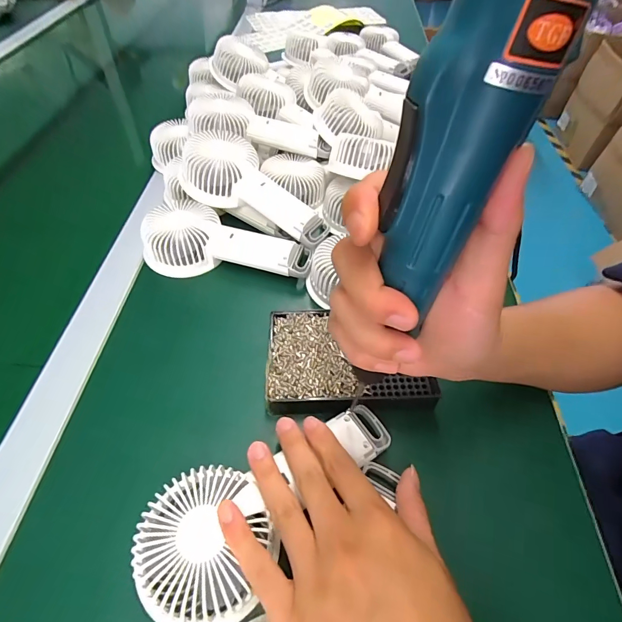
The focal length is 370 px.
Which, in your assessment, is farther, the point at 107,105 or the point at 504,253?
the point at 107,105

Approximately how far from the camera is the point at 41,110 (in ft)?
3.149

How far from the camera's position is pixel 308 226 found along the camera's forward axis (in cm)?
38.6

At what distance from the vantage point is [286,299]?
1.282ft

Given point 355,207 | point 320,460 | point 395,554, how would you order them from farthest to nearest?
1. point 320,460
2. point 395,554
3. point 355,207

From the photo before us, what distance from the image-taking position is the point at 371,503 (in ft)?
0.678

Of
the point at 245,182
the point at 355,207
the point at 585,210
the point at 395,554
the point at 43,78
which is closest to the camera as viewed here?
the point at 355,207

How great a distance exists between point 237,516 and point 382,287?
15.8cm

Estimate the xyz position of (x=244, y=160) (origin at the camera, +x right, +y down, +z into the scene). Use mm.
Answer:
(-71, -160, 397)

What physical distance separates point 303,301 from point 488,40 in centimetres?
29.0

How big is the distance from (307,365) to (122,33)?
6.347 feet

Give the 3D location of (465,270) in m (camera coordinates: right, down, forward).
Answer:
(0.070, -0.018, 0.168)

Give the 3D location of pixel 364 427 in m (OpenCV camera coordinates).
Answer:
(0.040, 0.088, 0.281)

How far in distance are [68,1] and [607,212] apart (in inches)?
72.89

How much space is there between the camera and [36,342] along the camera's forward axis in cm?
97.9

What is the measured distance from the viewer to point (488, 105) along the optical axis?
0.118 metres

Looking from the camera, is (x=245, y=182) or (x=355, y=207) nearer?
(x=355, y=207)

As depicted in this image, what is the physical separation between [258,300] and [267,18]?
0.779 meters

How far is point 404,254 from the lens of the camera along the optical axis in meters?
0.160

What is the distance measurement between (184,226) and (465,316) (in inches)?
11.82

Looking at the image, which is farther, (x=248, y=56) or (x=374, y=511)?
(x=248, y=56)

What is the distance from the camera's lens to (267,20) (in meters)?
0.825

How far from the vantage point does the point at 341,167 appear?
40.4 centimetres
